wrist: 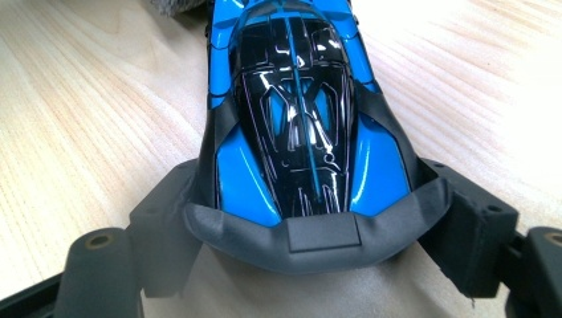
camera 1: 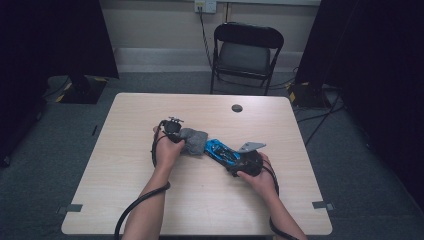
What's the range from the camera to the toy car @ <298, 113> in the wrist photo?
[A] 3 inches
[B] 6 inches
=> A
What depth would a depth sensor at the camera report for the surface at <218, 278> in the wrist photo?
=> 4 inches
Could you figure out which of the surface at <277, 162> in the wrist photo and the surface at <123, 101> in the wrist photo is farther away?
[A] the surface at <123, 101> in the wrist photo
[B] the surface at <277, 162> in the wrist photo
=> A
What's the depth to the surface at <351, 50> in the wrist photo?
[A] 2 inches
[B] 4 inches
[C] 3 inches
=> B
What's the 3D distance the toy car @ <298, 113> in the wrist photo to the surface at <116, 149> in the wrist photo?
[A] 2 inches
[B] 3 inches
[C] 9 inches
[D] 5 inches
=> B
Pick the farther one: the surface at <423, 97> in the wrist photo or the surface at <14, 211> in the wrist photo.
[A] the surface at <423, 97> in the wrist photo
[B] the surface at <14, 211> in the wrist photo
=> A
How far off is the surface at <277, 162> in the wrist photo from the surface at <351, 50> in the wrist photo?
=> 2 inches
